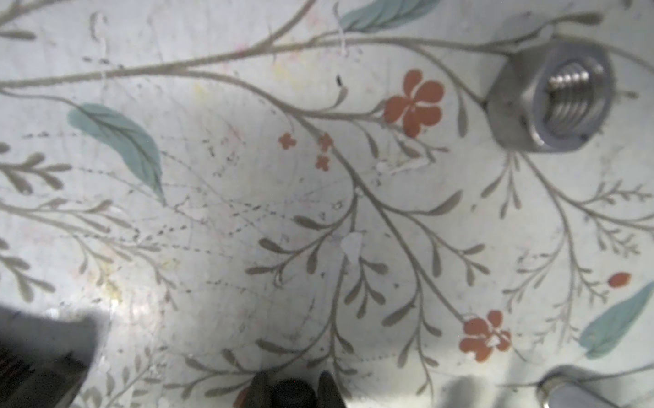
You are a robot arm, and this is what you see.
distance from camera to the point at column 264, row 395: 8.0 centimetres
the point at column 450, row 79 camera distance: 8.5 centimetres
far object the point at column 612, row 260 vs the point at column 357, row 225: the point at column 612, row 260
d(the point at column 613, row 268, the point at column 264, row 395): 12.0 centimetres
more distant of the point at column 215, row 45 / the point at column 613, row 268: the point at column 613, row 268
